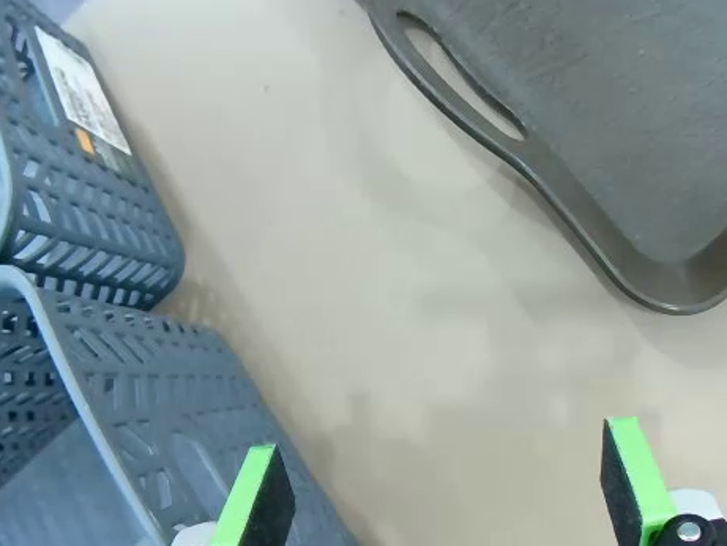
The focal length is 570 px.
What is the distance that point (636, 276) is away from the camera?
0.206 metres

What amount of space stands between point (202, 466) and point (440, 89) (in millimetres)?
167

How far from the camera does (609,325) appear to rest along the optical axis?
227mm

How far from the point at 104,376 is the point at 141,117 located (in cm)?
19.7

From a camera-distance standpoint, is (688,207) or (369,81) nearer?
(688,207)

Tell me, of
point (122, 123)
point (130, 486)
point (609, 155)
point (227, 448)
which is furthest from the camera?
point (122, 123)

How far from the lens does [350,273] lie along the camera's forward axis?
0.261 m

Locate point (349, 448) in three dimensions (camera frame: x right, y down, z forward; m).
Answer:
(-0.007, 0.079, 0.251)

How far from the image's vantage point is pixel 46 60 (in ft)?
0.818

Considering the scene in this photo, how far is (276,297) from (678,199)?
18.9cm

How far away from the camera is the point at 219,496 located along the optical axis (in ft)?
0.571

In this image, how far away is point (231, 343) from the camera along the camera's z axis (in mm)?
273

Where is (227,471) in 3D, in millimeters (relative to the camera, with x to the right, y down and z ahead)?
(-48, 69, 190)

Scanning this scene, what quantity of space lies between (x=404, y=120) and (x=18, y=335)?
0.192 meters

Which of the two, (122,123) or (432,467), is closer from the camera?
(432,467)

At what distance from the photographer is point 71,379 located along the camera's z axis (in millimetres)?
144

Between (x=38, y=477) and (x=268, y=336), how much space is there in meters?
0.180

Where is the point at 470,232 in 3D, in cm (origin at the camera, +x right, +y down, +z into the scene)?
(4.7, -1.8, 24.8)

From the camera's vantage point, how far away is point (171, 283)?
278 mm

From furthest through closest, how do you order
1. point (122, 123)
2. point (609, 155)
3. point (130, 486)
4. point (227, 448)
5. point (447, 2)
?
point (122, 123) > point (447, 2) > point (609, 155) > point (227, 448) > point (130, 486)

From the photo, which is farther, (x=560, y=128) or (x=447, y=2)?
(x=447, y=2)

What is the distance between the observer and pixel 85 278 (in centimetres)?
21.4
